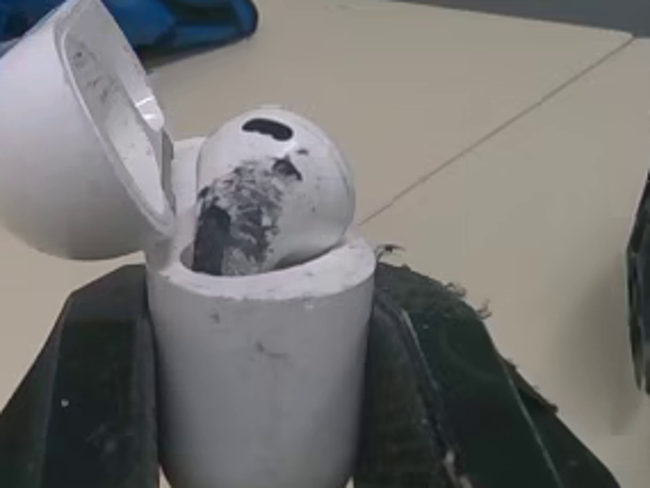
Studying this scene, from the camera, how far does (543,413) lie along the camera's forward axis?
70 mm

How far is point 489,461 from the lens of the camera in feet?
0.22

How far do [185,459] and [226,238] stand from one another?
21 millimetres

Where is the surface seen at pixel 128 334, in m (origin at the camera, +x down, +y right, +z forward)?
(0.008, -0.016, 0.072)

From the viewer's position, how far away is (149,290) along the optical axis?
0.08 metres

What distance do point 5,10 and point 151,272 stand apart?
507mm

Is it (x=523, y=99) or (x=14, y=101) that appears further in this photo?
(x=523, y=99)

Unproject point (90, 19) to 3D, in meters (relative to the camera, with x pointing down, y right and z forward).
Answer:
(-0.021, -0.022, 0.079)

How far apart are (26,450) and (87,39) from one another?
0.04m

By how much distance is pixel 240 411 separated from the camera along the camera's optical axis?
0.07m

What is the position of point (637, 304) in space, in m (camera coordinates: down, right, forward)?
(0.018, 0.091, 0.280)

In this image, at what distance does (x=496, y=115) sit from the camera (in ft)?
1.76

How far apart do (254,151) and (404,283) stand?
18 millimetres

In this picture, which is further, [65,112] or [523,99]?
[523,99]

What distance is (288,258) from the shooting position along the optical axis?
7.5cm

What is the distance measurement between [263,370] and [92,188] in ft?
0.07

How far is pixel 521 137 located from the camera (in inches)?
19.82

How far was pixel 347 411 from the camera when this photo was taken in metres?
0.08

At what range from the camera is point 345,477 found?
83mm
